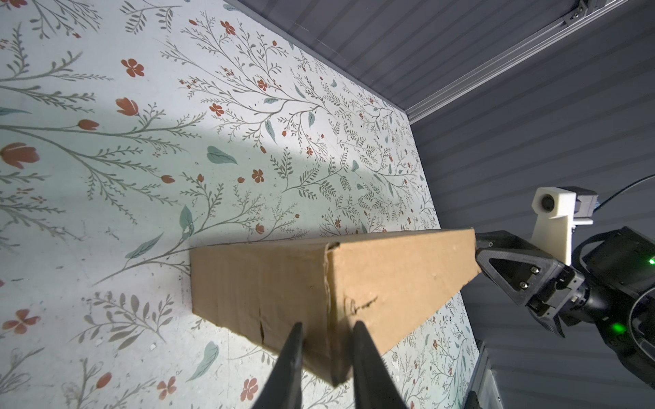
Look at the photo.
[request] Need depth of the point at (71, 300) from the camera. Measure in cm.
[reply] 14.7 cm
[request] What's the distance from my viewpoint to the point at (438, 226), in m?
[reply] 0.687 m
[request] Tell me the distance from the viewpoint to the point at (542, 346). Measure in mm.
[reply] 614 mm
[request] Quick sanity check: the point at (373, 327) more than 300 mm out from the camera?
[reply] no
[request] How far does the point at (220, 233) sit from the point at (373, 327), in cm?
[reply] 17.8 cm
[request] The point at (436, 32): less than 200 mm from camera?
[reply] no
